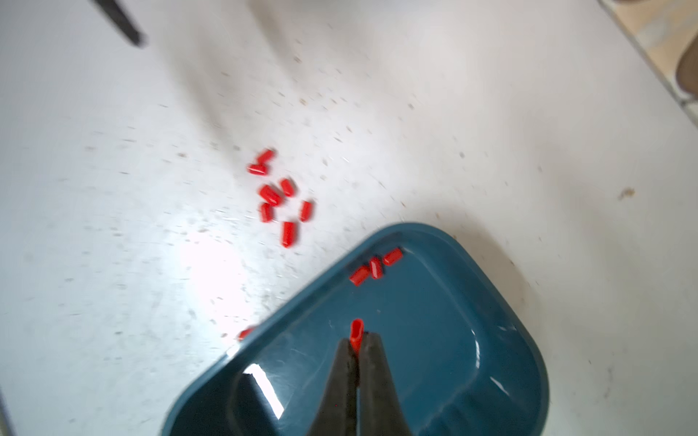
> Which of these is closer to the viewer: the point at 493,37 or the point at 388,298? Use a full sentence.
In the comparison between the point at 493,37 and the point at 388,298, the closer to the camera is the point at 388,298.
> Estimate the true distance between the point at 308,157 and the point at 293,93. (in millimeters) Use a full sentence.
The vector from the point at 308,157 to the point at 293,93 has a length of 67 millimetres.
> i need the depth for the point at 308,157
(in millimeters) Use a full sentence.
Relative to the camera, the point at 308,157 sits at a depth of 248 millimetres.
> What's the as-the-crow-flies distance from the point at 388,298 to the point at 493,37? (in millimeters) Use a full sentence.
The direct distance between the point at 388,298 and the point at 493,37 works out to 288 millimetres.
